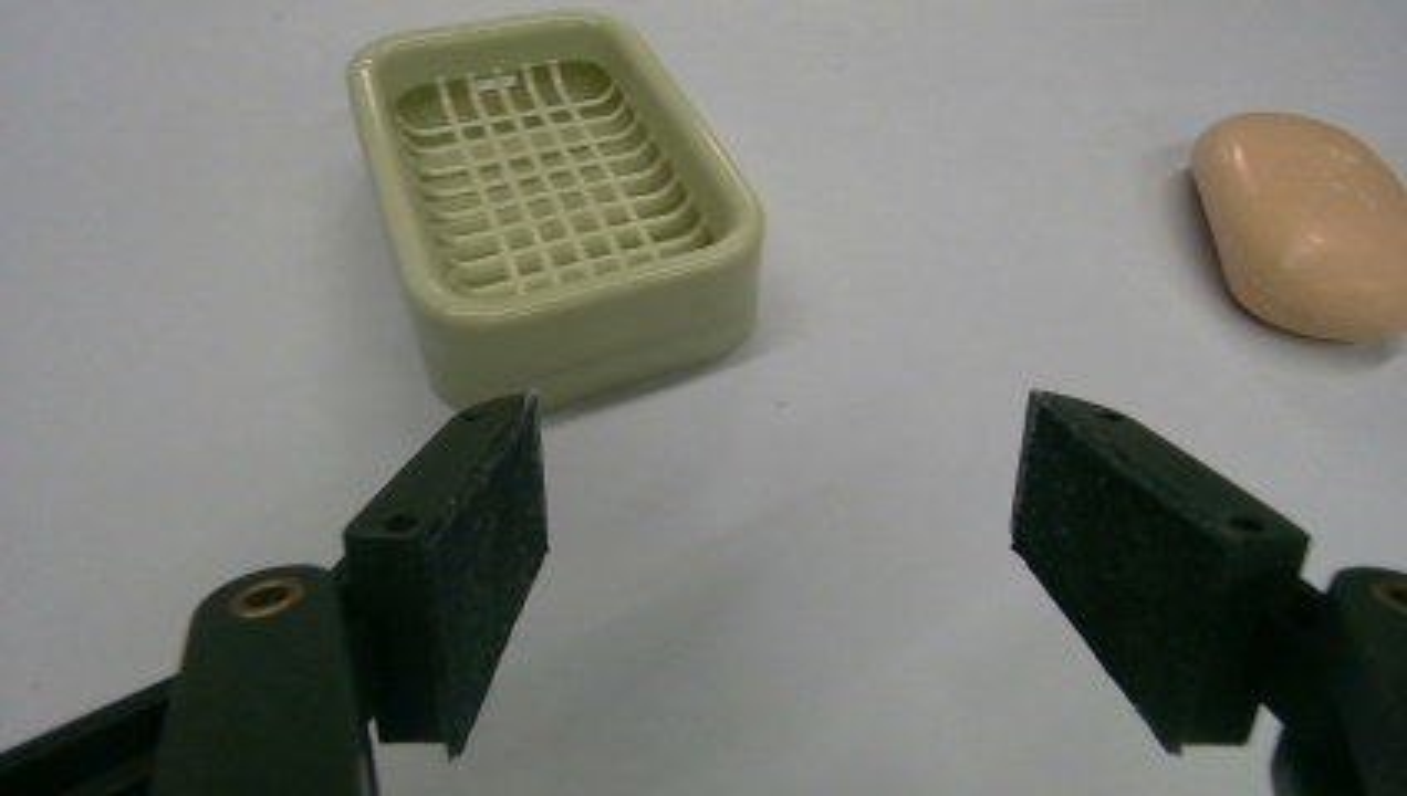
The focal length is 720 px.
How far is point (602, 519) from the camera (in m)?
0.158
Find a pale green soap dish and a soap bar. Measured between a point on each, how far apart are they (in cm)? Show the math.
Pale green soap dish: pixel (572, 210), depth ≈ 19.1 cm
Soap bar: pixel (1302, 190), depth ≈ 20.5 cm
Difference across the image ≈ 20.7 cm
Depth difference = 20.5 − 19.1 = 1.4 cm
Straight-line distance = √(difference across the image² + depth difference²) = √(20.7² + 1.4²) = 20.7 cm
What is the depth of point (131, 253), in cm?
19.5
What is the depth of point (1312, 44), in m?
0.312
